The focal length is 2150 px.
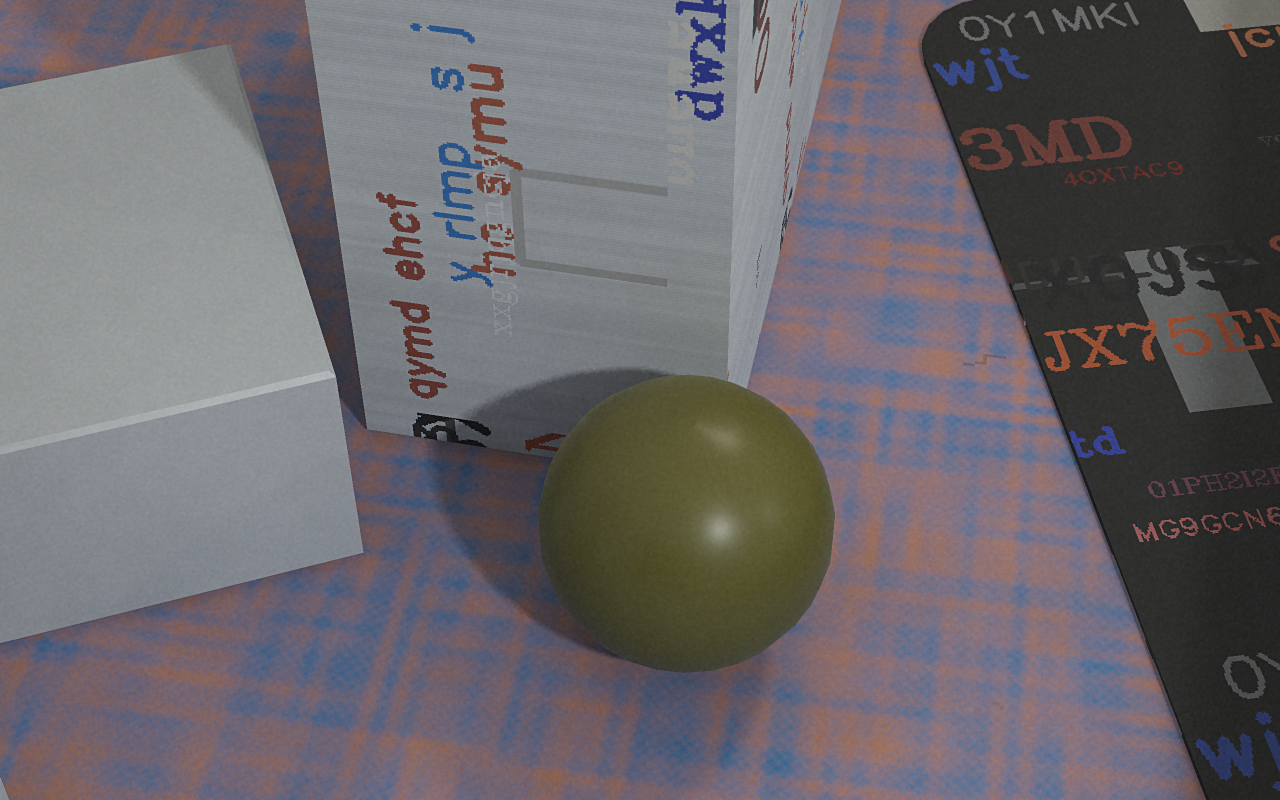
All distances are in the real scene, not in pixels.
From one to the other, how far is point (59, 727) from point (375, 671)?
46mm

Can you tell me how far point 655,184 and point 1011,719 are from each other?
0.306 feet

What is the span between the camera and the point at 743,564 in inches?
11.49

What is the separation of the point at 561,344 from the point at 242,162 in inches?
2.30

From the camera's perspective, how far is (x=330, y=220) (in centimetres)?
38.9

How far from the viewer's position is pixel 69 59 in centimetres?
42.2

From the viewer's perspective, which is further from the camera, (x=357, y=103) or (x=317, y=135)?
(x=317, y=135)

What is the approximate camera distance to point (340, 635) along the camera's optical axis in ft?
1.065

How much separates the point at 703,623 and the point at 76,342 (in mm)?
99

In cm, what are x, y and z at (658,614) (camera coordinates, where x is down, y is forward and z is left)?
(2.9, 29.4, -0.3)

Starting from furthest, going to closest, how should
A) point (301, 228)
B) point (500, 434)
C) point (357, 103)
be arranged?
point (301, 228) > point (500, 434) > point (357, 103)

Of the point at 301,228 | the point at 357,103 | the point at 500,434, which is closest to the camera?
the point at 357,103

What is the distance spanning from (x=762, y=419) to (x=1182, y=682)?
75mm

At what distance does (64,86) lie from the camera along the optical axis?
350 mm

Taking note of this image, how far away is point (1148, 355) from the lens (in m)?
0.363

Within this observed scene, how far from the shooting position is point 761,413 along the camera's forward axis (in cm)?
30.1

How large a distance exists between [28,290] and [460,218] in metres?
0.065

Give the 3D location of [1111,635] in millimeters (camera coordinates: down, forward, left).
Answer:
(35, 324, -71)

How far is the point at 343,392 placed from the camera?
14.15 inches

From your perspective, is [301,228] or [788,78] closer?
[788,78]

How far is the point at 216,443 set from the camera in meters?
0.308

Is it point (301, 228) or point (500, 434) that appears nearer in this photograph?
point (500, 434)

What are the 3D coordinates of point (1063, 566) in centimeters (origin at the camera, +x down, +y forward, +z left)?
(2.6, 33.3, -6.5)
